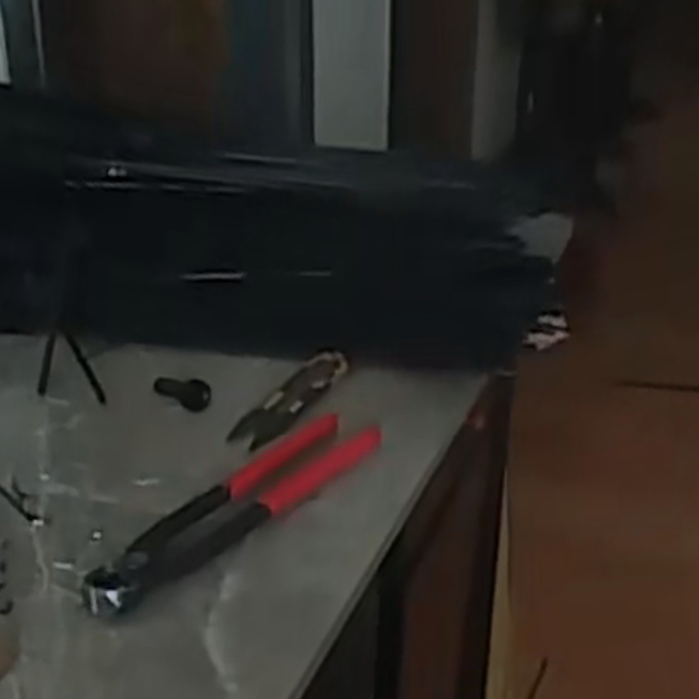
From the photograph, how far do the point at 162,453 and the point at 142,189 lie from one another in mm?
314

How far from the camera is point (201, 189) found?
0.879 m

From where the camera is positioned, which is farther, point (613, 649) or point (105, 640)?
point (613, 649)

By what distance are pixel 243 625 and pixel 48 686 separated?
0.277ft

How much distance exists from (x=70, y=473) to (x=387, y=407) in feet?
0.618

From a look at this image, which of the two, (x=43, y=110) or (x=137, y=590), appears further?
(x=43, y=110)

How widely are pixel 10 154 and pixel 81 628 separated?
50.8 centimetres

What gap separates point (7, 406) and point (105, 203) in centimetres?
25.4

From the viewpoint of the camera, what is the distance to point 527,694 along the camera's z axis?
163.7 cm

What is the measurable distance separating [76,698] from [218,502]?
0.138 metres

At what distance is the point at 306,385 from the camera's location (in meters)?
0.698

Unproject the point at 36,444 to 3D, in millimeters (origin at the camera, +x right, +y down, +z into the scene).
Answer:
(-174, 53, 629)

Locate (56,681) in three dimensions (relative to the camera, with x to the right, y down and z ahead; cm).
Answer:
(-11.6, 13.2, 44.7)

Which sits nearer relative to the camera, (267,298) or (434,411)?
(434,411)

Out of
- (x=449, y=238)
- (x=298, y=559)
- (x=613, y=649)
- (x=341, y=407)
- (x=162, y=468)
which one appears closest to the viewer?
(x=298, y=559)

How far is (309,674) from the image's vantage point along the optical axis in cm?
45.8

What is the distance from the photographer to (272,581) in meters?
0.512

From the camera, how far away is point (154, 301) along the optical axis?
81.6 cm

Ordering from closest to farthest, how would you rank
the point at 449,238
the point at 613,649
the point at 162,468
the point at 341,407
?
1. the point at 162,468
2. the point at 341,407
3. the point at 449,238
4. the point at 613,649

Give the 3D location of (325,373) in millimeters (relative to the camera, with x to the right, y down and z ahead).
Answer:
(-15, 15, 710)

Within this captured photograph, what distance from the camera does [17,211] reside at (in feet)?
3.008

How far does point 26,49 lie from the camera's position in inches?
55.57

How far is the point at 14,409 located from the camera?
0.677m
